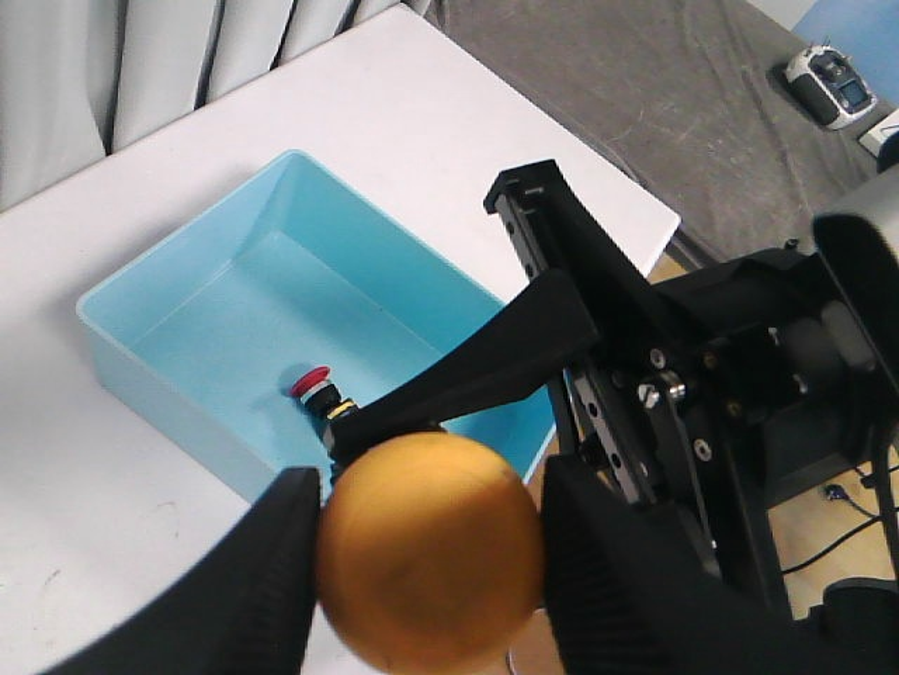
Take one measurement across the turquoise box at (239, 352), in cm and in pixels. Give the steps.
Physical size: about 24.2 cm
Opposite edges: (161, 429), (382, 214)
Size in pixels = sqrt((382 - 161)^2 + (429 - 214)^2) = 308 px
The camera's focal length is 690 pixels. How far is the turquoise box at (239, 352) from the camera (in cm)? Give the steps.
Distance from the camera = focal length * physical size / size in pixels = 690 * 24.2 / 308 = 54.2 cm
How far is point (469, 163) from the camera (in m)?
0.818
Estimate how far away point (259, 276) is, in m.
0.619
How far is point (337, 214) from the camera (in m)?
0.611
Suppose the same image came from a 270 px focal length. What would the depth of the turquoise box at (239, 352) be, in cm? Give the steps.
Distance from the camera = focal length * physical size / size in pixels = 270 * 24.2 / 308 = 21.2 cm
